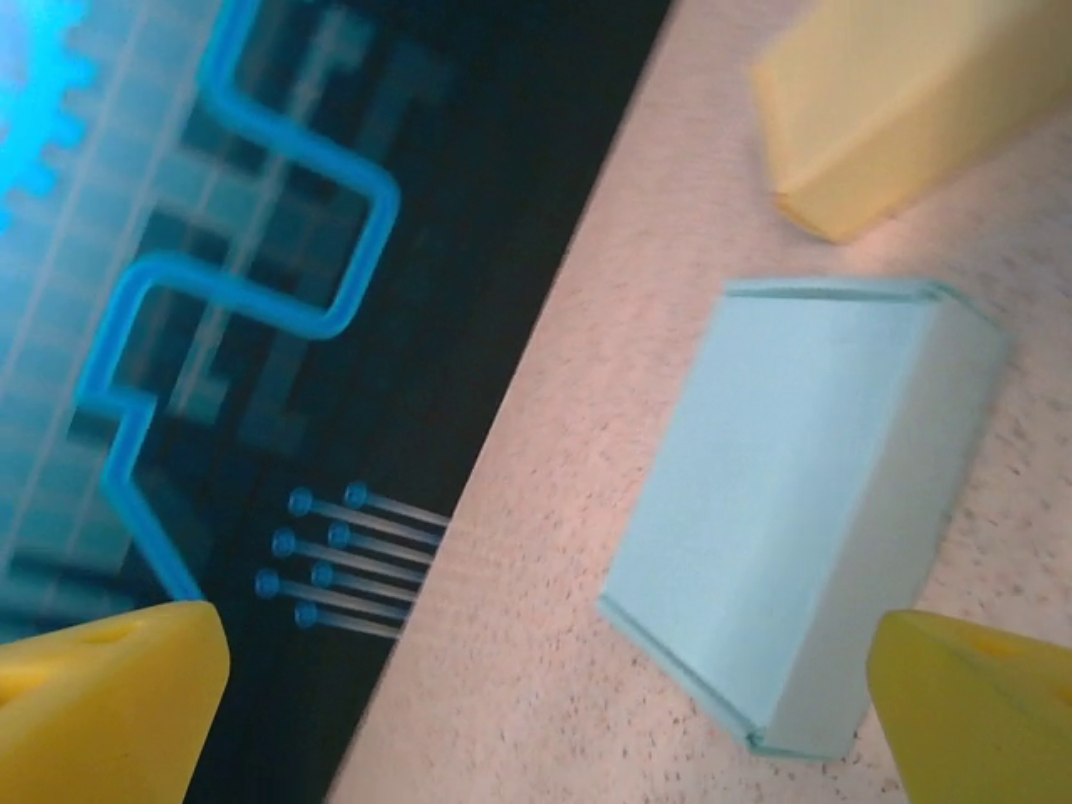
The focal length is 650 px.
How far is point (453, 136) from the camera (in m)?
0.497
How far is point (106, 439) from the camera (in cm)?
46.4
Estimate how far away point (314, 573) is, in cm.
53.9
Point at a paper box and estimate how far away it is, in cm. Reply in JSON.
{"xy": [791, 518], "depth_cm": 21.2}
